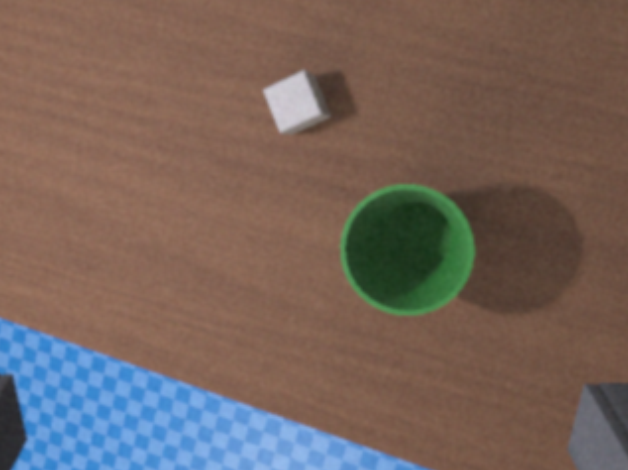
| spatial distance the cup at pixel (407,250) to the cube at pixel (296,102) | 0.128 metres |
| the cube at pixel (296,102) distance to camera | 0.454 metres |
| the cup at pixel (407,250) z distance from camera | 0.475 metres |
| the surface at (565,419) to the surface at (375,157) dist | 0.221 metres |
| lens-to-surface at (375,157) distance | 0.478 metres |
